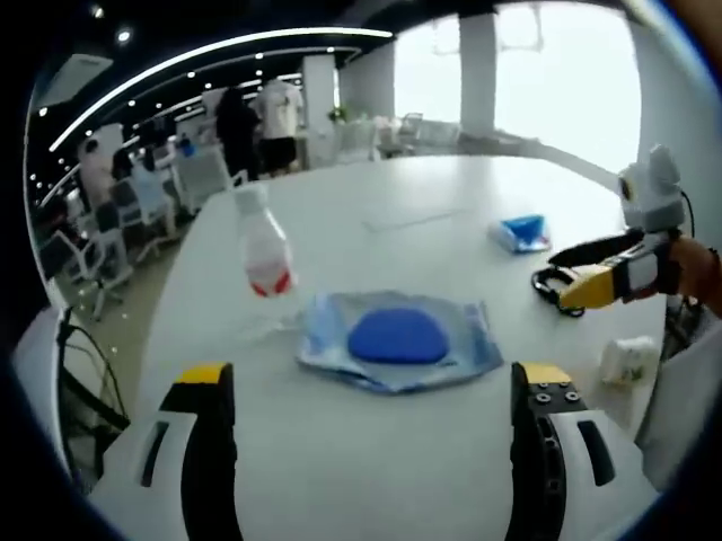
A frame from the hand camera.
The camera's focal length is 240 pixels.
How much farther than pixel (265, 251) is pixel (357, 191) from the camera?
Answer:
45.9cm
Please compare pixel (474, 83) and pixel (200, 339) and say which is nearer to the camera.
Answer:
Pixel (200, 339)
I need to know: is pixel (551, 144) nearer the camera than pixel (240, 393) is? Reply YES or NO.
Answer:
NO
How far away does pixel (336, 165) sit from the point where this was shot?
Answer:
205.3cm
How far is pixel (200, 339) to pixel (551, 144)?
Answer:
279.1cm
